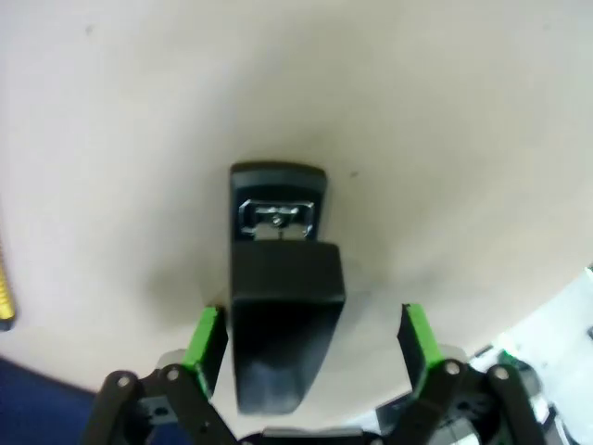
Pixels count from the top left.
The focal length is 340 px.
sensor-to-point at (52, 345) distance - 0.152 m.
the black stapler seen at (279, 278) camera distance - 0.077 m.
nearer to lens (the point at (257, 128) / the point at (299, 332)) - The point at (299, 332).
depth reading for the point at (246, 196) - 0.107 m.
